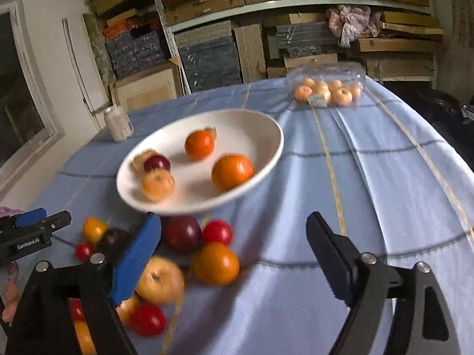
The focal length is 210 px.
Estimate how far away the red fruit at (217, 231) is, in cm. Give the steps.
Real size ≈ 3.0 cm
Edge pixels: (202, 230), (233, 233)
Size in pixels = √((233 - 202)² + (233 - 230)²) = 31 px
Distance from the camera = focal length · real size / size in pixels = 210 · 3.0 / 31 = 20.3 cm
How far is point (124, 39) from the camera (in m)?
1.371
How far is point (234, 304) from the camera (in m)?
0.148
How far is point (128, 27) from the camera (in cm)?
134.4
